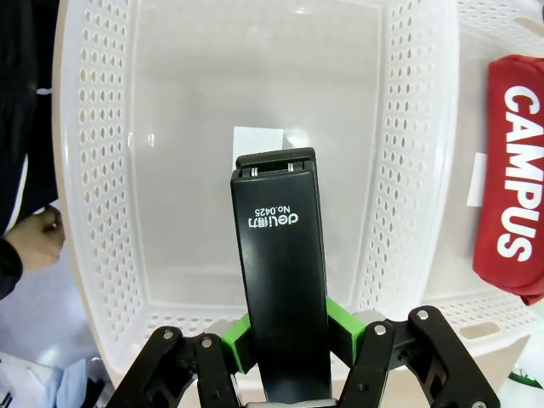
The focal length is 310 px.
Estimate depth: the black stapler at <280, 256>.
4.1 inches
Between point <303, 180> and the black stapler at <280, 256>, how far is it?
1.1 inches
Please report the distance between the lens and point <303, 180>.
3.9 inches
In this picture, how far from the camera is point <36, 97>?
8.7 inches
Not the pixel distance, the real one: how far is point <524, 123> from point <405, 195>?
5.2 inches
